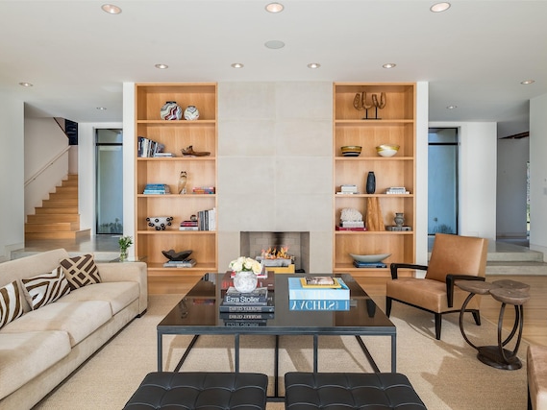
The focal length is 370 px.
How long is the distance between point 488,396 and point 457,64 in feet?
11.8

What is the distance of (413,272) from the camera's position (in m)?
5.16

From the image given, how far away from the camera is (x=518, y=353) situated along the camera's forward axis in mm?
2779

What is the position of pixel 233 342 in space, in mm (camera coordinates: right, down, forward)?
(-322, 1097, 2955)

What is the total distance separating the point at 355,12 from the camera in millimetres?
3101

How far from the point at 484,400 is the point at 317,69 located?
12.2 ft

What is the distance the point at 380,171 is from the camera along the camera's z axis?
18.0 feet

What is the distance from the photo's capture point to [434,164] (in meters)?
8.10

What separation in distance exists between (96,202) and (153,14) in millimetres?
6484

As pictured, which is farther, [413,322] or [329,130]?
[329,130]

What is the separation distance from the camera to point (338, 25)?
3.33m

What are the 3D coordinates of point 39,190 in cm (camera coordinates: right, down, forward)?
(-538, -33, 857)

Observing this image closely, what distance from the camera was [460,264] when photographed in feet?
11.0

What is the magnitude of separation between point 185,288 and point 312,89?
10.2 feet

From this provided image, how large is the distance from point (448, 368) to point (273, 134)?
341 cm

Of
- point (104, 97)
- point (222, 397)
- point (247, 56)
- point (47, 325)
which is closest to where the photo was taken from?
point (222, 397)

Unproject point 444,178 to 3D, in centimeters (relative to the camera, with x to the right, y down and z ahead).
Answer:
(372, -59, 803)

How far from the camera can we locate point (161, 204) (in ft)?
18.2

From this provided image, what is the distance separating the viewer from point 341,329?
2.11m

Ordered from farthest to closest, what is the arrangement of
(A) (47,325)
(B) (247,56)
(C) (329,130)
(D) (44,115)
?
(D) (44,115) → (C) (329,130) → (B) (247,56) → (A) (47,325)

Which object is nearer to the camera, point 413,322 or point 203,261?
point 413,322

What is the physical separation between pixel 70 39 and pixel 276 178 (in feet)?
9.00

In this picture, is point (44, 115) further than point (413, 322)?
Yes
